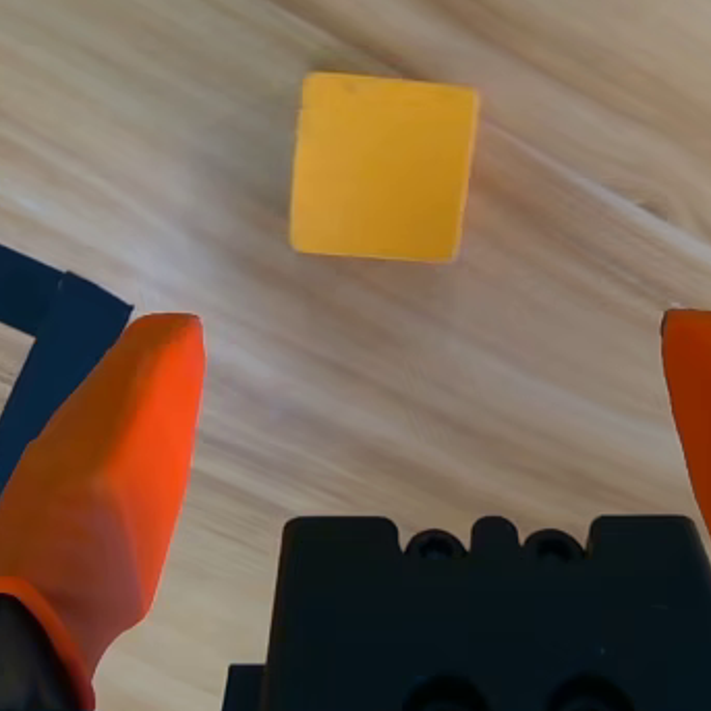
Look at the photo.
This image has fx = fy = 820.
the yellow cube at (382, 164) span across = 3.9cm.
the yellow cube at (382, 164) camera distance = 17.7cm.
